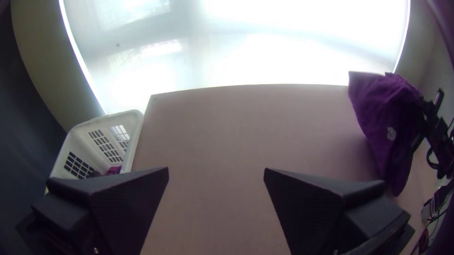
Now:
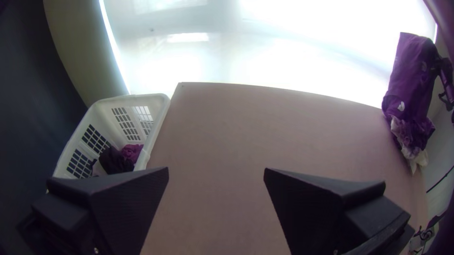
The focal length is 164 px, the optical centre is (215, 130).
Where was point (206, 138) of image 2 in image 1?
[186, 149]
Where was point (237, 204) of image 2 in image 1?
[230, 214]
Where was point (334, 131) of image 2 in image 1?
[320, 119]
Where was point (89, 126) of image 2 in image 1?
[69, 153]
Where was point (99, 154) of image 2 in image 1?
hidden
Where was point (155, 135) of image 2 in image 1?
[133, 151]
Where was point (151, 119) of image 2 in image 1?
[128, 137]
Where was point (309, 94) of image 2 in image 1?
[288, 86]
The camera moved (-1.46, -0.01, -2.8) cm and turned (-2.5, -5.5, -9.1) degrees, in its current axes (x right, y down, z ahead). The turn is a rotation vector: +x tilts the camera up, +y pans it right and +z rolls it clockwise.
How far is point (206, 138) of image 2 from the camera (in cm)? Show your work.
Match in image 1: (186, 149)
Lens distortion: small
Without the rotation = (186, 149) rotated by (2.5, 5.5, 9.1) degrees = (200, 138)
Parallax in x = 200 - 206 = -6 px, too small to triangulate
Estimated depth: about 42.7 cm
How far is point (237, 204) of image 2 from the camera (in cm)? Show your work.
Match in image 1: (230, 214)
Lens distortion: too large to triangulate
Estimated depth: about 31.4 cm
